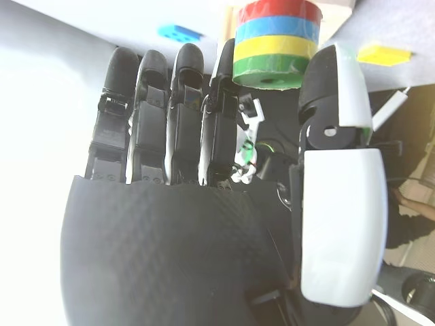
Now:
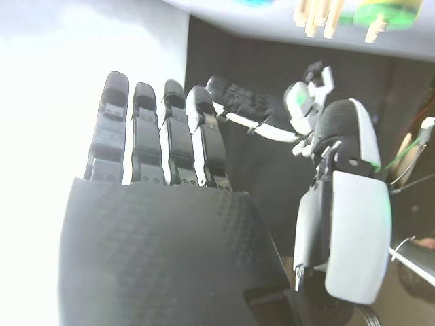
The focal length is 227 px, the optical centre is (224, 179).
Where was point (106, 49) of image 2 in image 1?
[16, 84]
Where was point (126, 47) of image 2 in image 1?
[42, 82]
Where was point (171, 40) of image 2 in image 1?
[99, 75]
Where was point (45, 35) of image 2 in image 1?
out of view
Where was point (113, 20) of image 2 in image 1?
[24, 53]
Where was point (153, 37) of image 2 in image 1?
[76, 72]
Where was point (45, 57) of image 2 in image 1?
out of view
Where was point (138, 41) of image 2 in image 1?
[58, 76]
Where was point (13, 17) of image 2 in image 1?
out of view
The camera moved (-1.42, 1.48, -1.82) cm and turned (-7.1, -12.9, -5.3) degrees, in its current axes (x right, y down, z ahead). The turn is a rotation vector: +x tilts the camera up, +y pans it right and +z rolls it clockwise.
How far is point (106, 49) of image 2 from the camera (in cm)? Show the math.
In image 1: (16, 84)
Lens distortion: too large to triangulate
Depth by eye ~ 37.3 cm
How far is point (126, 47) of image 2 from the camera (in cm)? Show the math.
In image 1: (42, 82)
Lens distortion: too large to triangulate
Depth by eye ~ 40.5 cm
